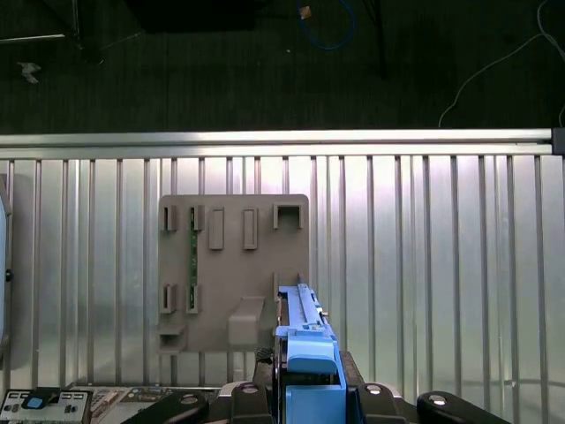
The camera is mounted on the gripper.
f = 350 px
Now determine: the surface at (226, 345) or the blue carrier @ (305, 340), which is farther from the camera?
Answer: surface at (226, 345)
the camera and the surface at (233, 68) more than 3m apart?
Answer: no
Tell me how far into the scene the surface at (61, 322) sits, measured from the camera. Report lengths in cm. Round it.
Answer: 49
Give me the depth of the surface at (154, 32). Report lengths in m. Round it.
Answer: 1.34
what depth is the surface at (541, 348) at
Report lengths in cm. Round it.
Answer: 49
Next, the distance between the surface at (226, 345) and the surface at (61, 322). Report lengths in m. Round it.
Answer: 0.24
